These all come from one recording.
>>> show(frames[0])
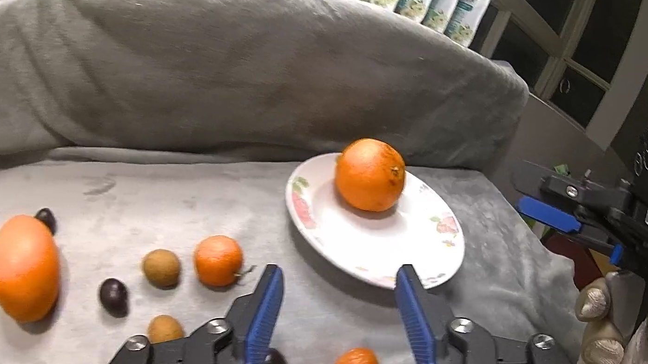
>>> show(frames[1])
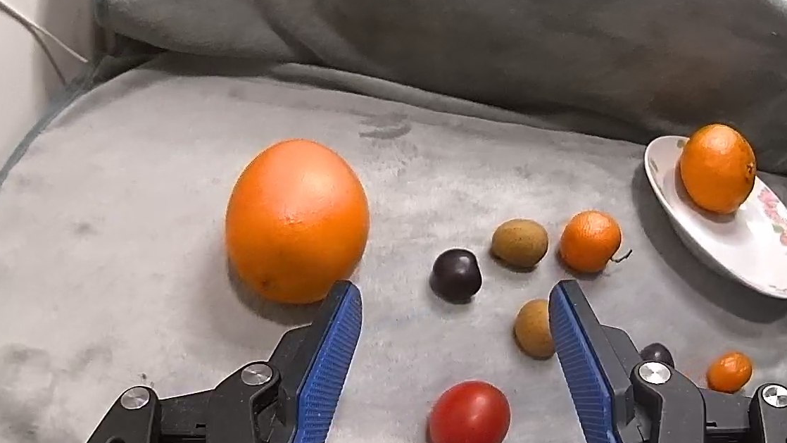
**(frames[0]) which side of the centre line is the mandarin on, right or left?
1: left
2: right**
1

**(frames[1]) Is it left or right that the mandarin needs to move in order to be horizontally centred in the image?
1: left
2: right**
1

